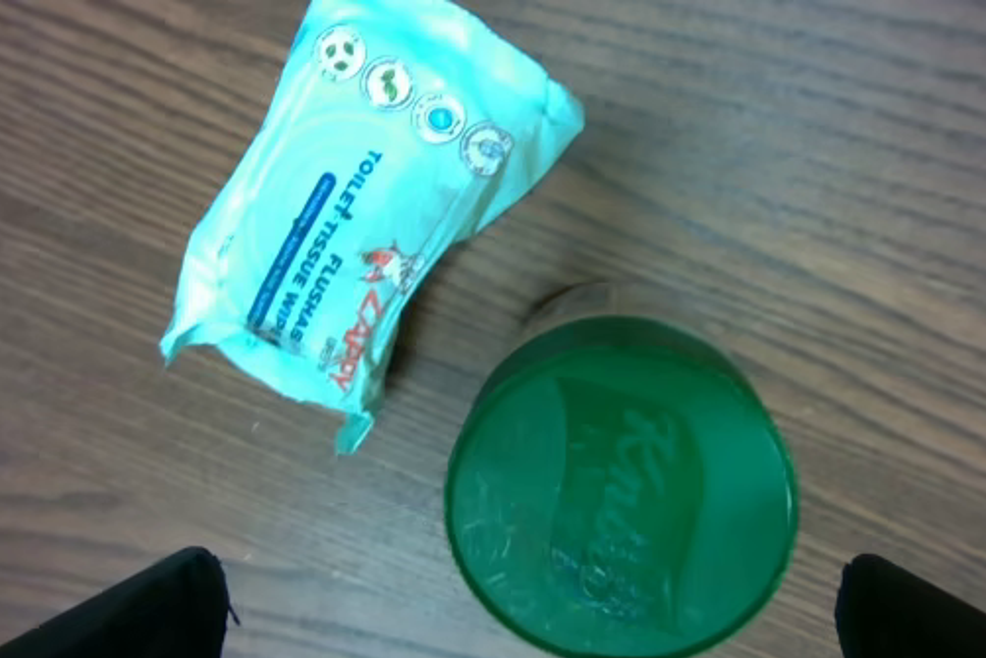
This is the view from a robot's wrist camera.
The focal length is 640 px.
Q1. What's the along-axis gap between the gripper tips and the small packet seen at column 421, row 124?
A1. 10.2 centimetres.

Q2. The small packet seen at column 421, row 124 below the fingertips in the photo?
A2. No.

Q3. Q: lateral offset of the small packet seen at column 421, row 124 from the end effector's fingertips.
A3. Left 3.0 centimetres.

